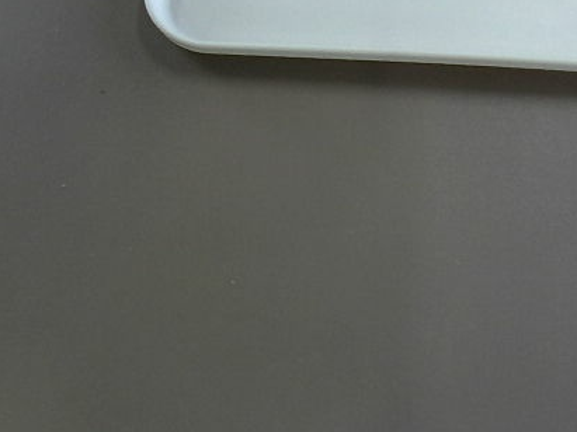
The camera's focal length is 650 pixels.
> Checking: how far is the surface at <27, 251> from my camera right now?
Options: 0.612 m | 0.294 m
0.294 m
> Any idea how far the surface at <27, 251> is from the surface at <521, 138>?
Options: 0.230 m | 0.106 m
0.230 m
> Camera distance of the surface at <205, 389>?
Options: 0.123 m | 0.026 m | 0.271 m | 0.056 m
0.271 m
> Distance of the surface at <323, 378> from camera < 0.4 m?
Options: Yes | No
Yes
